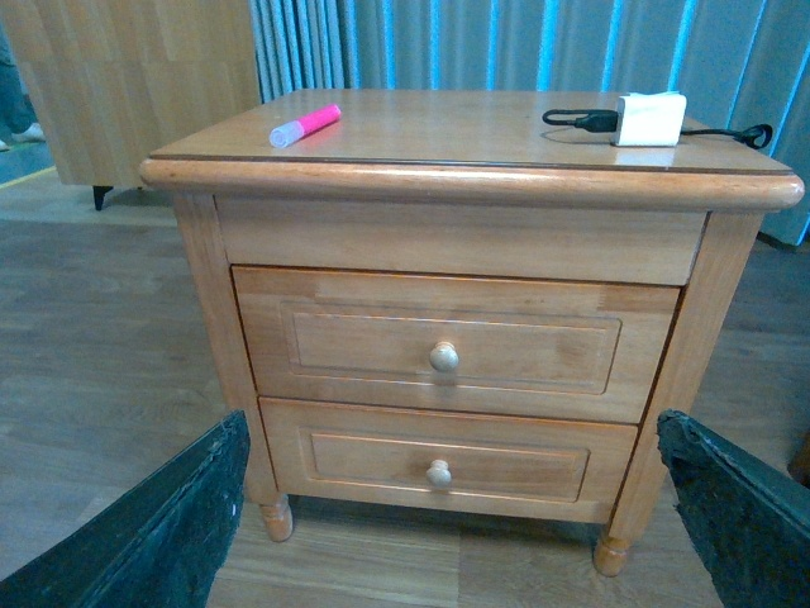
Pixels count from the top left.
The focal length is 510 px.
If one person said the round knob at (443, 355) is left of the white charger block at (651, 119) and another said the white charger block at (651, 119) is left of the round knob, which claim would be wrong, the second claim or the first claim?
the second claim
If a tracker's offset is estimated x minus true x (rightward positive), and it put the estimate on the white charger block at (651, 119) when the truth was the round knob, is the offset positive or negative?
positive
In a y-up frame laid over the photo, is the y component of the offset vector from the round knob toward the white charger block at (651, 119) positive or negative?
positive
